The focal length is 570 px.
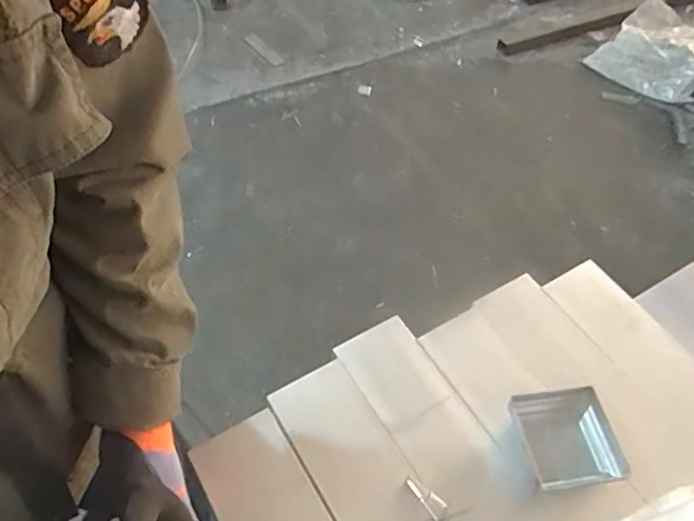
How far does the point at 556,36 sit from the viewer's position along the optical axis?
2223 millimetres

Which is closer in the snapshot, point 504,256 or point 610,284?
point 610,284

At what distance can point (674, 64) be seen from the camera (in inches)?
85.92

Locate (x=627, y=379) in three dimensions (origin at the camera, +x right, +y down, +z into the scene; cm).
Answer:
(34.1, 14.4, 69.4)

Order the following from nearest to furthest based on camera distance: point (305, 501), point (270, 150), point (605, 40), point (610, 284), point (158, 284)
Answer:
point (158, 284)
point (305, 501)
point (610, 284)
point (270, 150)
point (605, 40)

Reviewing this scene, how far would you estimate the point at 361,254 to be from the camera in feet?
5.356

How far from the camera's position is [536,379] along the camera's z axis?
2.277 ft

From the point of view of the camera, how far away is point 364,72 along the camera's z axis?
2083 millimetres

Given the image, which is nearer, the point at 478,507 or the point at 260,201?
the point at 478,507

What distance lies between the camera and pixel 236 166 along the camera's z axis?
179.9 cm

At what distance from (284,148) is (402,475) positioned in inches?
55.55

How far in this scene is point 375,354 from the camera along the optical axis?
0.705m

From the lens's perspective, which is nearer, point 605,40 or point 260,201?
point 260,201

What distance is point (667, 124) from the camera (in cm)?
208.2

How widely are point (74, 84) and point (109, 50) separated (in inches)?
4.15

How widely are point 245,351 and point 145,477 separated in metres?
1.015

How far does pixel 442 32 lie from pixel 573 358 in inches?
70.34

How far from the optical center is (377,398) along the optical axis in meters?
0.675

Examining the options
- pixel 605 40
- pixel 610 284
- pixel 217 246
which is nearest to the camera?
pixel 610 284

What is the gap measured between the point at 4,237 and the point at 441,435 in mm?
500

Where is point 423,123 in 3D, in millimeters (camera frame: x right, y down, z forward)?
(264, -478, 1978)

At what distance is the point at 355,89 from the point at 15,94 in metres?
1.876

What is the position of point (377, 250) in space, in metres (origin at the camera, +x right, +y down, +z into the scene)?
(0.087, -0.030, 1.642)
